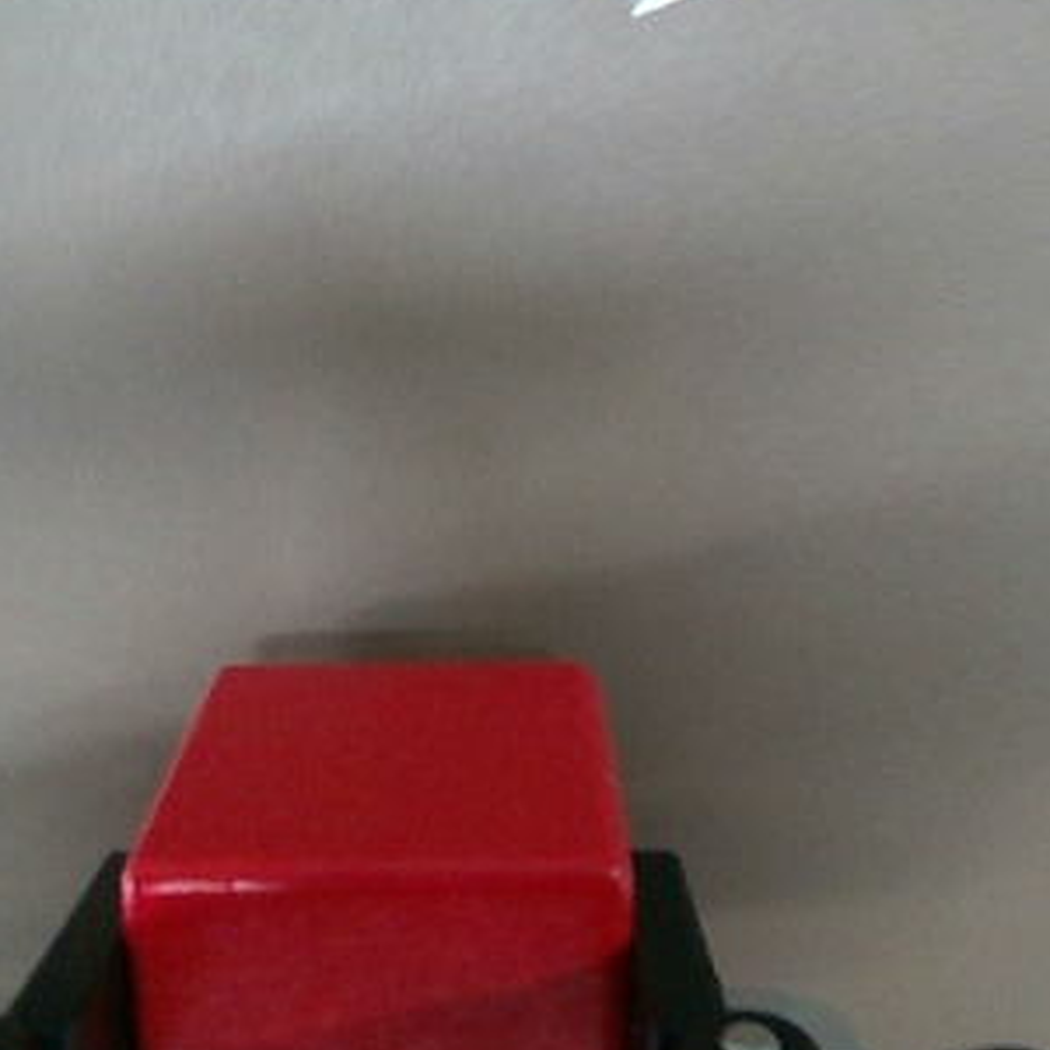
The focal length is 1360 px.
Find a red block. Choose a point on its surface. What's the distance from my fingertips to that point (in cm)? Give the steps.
Where the fingertips would meet: at (387, 923), depth ≈ 16.4 cm
Red block: at (379, 869), depth ≈ 13.1 cm
Forward = object depth − fingertip depth = 13.1 − 16.4 = -3.3 cm
Right of the fingertips ≈ 0.1 cm
Down from the fingertips ≈ -1.8 cm
Straight-line distance = √(forward² + right² + down²) = √((-3.3)² + 0.1² + (-1.8)²) = 3.8 cm
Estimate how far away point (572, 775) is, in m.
0.15
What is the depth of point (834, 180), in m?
0.18
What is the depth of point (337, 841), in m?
0.14
